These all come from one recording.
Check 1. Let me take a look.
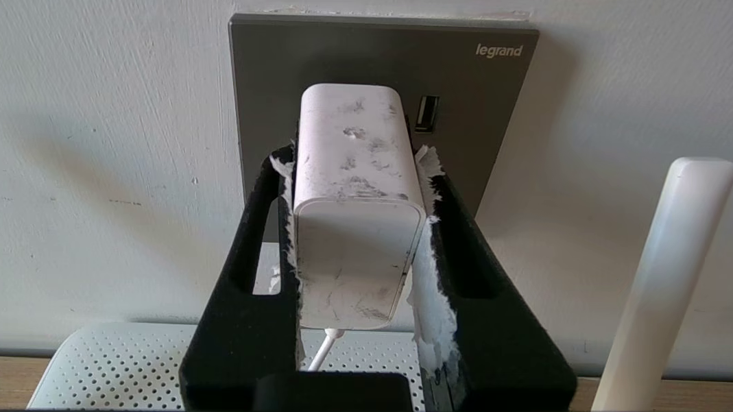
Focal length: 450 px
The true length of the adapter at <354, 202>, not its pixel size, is 6.9 cm.
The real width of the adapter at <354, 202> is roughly 2.9 cm.
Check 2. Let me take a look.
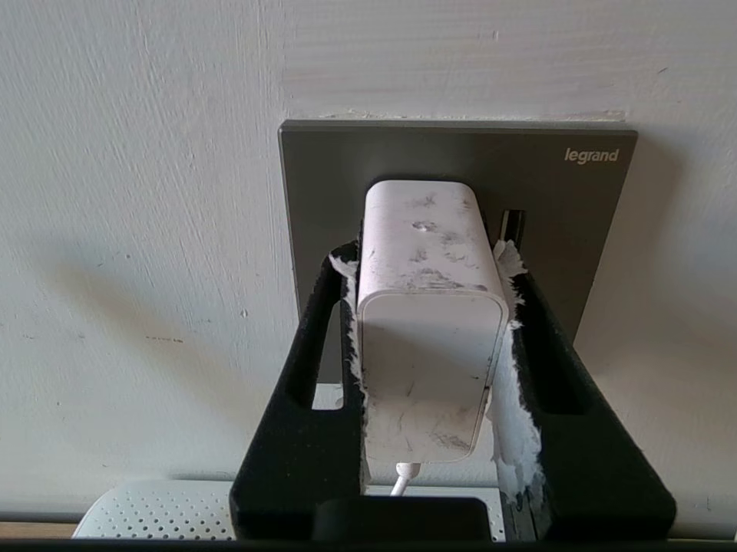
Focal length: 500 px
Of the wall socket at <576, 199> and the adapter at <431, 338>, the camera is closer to the adapter.
